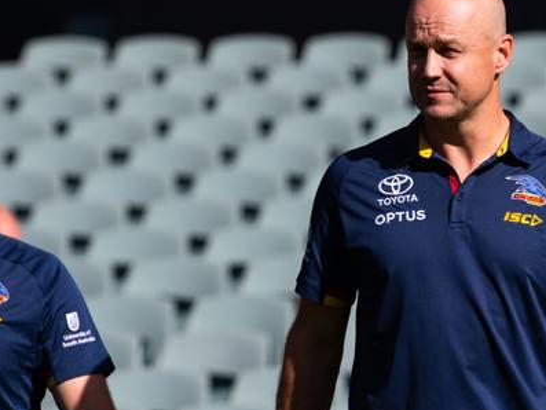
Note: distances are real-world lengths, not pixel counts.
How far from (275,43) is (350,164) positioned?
16130mm

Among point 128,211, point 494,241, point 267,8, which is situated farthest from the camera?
point 267,8

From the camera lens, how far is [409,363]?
5886 millimetres

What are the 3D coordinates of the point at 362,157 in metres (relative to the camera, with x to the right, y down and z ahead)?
(0.17, -0.09, 6.25)

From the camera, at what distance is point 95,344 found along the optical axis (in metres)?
6.13

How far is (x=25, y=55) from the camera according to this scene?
2366 centimetres

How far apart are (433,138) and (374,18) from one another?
1775cm

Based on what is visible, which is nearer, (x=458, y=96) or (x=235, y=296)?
(x=458, y=96)

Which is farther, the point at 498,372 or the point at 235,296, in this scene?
the point at 235,296

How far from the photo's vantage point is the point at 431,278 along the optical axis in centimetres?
586

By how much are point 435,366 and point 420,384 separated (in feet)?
0.15

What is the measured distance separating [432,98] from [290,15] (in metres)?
18.5

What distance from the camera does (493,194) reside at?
19.6 feet

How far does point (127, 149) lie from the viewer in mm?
20192

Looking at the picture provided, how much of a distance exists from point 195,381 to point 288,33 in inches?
485

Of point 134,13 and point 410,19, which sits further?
point 134,13

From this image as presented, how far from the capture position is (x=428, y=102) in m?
5.93

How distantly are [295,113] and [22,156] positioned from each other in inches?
70.0

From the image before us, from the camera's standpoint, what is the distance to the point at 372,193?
20.0ft

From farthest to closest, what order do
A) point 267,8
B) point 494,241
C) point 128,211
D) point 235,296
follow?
point 267,8, point 128,211, point 235,296, point 494,241

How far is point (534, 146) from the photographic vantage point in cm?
617

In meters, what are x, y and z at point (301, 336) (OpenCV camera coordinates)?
(0.06, 0.25, 6.27)

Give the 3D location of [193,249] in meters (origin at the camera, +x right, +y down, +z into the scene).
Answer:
(-0.43, 0.24, 17.53)
